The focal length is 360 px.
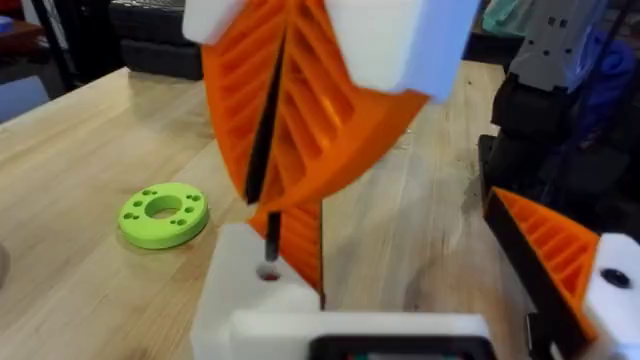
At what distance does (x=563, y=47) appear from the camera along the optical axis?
0.35 meters

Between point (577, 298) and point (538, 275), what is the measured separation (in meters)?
0.01

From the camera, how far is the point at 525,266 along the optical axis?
0.463 ft

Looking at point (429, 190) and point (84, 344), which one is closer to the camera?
point (84, 344)

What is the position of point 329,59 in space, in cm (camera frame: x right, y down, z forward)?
(0.4, -3.9, 11.3)

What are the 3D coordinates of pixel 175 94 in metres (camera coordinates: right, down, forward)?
(-0.257, -0.162, 0.661)

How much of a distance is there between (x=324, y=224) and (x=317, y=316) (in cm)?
31.7

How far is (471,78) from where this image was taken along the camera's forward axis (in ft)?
2.61

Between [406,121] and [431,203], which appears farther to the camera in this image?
[431,203]

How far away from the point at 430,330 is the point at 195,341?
0.214 feet

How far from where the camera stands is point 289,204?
13.2 centimetres

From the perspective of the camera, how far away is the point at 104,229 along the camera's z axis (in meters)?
0.39

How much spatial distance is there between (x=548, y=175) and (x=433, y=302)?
0.800 feet

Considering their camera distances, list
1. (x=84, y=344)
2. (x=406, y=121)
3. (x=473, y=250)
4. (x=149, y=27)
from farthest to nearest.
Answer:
(x=149, y=27)
(x=473, y=250)
(x=84, y=344)
(x=406, y=121)

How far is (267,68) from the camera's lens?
0.14 meters

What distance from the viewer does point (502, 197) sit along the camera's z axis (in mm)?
159

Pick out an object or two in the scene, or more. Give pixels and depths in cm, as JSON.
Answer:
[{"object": "white angular plastic holder", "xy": [245, 294], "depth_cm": 10.5}]

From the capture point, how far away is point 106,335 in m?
0.29
